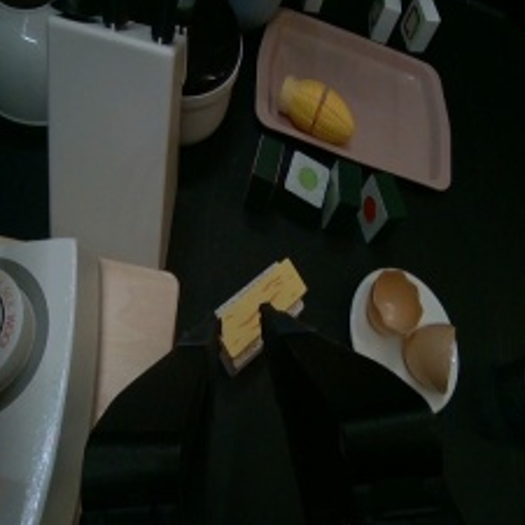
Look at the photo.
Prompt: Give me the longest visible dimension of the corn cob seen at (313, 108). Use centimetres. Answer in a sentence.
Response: Measured end to end, the corn cob seen at (313, 108) is approximately 7.5cm.

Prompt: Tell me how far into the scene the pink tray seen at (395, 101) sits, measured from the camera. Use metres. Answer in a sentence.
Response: Seen from the camera, the pink tray seen at (395, 101) lies at a depth of 0.413m.

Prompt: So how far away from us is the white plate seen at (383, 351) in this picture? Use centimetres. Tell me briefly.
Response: The depth of the white plate seen at (383, 351) is 29.4cm.

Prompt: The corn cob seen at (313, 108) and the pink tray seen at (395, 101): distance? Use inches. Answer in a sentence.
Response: The distance from the corn cob seen at (313, 108) to the pink tray seen at (395, 101) is 5.3in.

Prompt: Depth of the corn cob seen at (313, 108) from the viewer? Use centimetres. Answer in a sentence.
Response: The corn cob seen at (313, 108) lies at roughly 33.9cm from the camera.

